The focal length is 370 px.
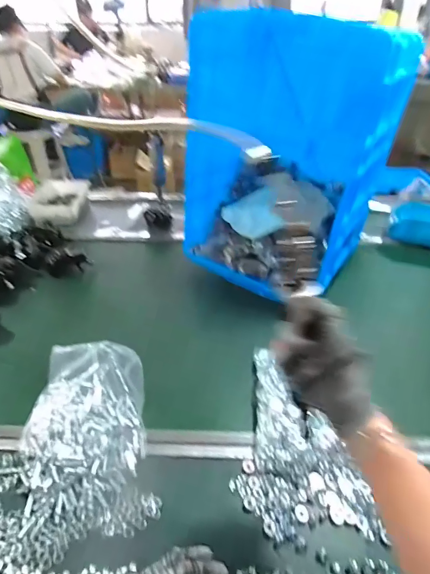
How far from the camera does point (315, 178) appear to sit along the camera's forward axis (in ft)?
3.098

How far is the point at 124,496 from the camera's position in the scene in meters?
0.542

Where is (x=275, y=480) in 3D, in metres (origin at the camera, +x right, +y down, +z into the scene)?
(0.090, 0.287, 0.557)

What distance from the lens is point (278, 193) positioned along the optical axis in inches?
35.89

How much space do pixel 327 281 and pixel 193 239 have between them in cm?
34.6

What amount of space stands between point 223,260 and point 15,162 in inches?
54.53

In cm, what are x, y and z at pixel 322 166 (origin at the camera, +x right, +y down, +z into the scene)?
(27.1, -30.4, 92.7)

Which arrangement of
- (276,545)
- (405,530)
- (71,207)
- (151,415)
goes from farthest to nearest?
(71,207)
(151,415)
(276,545)
(405,530)

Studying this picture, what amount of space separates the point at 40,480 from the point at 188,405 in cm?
38.0

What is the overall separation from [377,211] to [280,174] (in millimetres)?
582

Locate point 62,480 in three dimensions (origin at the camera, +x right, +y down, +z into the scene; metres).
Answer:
(-0.224, 0.285, 0.547)

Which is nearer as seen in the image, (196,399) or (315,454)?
(315,454)

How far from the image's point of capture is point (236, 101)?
2.942 feet

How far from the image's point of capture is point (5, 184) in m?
1.140

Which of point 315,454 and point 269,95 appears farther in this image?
point 269,95

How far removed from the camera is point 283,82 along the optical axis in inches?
34.45

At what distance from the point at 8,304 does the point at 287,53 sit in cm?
86.5

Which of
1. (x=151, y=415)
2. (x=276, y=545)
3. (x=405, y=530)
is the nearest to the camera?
(x=405, y=530)

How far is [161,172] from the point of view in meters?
0.991

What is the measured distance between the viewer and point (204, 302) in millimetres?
916

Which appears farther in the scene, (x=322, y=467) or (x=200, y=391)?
(x=200, y=391)

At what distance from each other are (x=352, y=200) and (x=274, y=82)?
37.8cm

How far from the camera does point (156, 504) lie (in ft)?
1.747
